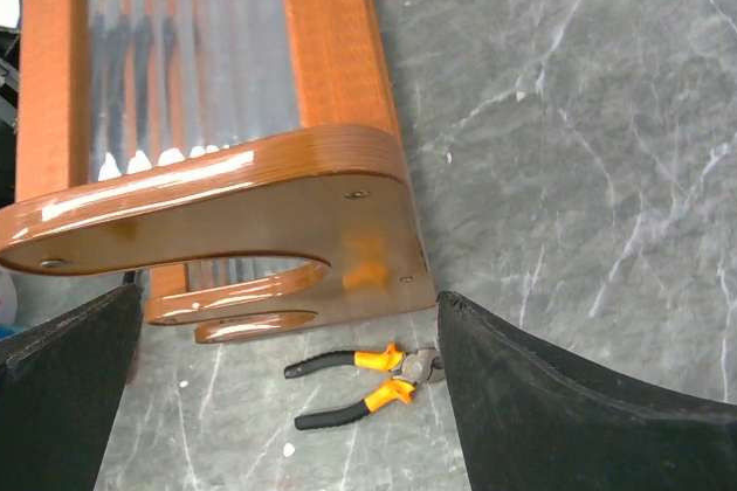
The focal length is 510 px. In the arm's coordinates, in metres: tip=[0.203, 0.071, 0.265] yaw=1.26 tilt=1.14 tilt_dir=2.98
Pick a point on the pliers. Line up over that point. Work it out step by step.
Pliers: pixel (413, 367)
Where the gripper would land: (407, 338)
Offset right in the picture ≈ 0.005 m
Offset up in the picture ≈ -0.022 m
Picture right, in the arm's axes = (cos(yaw), sin(yaw)) = (cos(1.26), sin(1.26)) = (0.306, 0.952)
Picture up, in the arm's axes = (-sin(yaw), cos(yaw)) = (-0.952, 0.306)
Move = offset right × picture right + offset up × picture up = 0.005 × (0.306, 0.952) + (-0.022) × (-0.952, 0.306) = (0.022, -0.002) m
Goal = tip + move = (0.203, 0.071) + (0.022, -0.002) = (0.225, 0.069) m
Distance to move = √(0.022² + (-0.002)²) = 0.022 m
Lined up before moving (within 0.02 m)? 0.022 ≥ 0.02, so no
